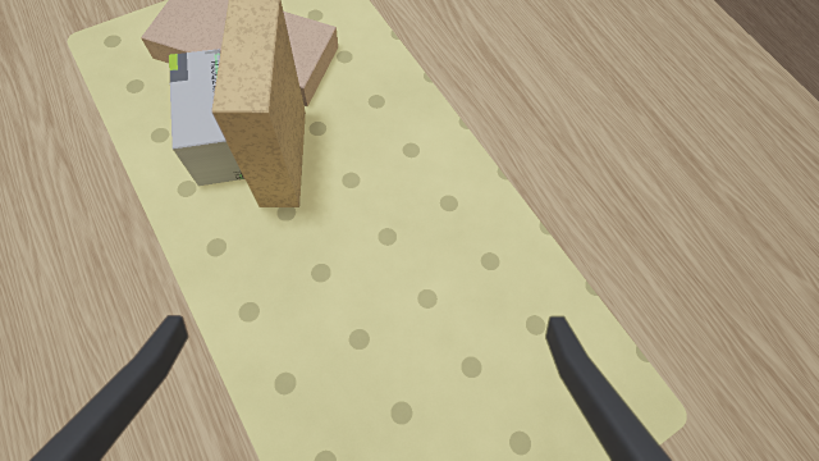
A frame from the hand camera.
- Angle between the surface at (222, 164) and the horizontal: 90 deg
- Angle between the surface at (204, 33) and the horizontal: 0 deg
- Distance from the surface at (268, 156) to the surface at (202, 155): 6.5cm
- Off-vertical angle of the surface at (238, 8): 90 deg
